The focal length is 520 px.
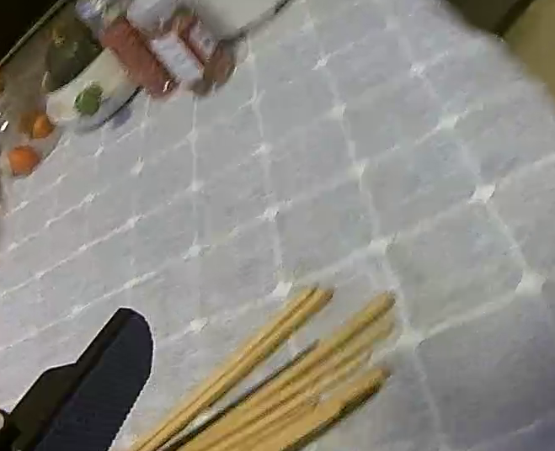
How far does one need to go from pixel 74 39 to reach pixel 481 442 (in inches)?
24.13

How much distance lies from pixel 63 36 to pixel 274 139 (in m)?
0.360

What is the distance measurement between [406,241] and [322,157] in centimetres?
11.2

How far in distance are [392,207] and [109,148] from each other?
38.4 cm

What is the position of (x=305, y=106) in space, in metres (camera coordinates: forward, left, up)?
(0.433, -0.023, 0.101)

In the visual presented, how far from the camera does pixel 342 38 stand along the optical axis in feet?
1.499

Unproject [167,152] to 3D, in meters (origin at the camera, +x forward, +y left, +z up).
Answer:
(0.512, 0.112, 0.071)

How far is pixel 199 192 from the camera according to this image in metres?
0.450

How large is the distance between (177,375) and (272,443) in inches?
3.99

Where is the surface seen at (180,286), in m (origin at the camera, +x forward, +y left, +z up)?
(0.399, 0.076, -0.048)

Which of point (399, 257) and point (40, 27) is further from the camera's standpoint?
point (40, 27)

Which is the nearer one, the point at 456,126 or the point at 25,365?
the point at 456,126

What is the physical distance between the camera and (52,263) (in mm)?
520

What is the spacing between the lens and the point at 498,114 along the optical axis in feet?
1.039

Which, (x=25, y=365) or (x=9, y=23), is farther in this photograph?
(x=9, y=23)

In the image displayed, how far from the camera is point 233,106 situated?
494mm

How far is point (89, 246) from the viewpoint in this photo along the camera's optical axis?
1.647 ft

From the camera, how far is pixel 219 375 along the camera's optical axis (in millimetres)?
326

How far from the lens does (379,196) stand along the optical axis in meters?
0.338

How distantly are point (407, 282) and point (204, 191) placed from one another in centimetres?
21.6

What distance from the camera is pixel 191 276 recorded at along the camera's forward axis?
0.398 meters

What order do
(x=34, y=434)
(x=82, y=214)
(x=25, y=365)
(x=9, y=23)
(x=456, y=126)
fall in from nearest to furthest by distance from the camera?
(x=34, y=434) → (x=456, y=126) → (x=25, y=365) → (x=82, y=214) → (x=9, y=23)

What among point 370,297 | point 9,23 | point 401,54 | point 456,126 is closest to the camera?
point 370,297
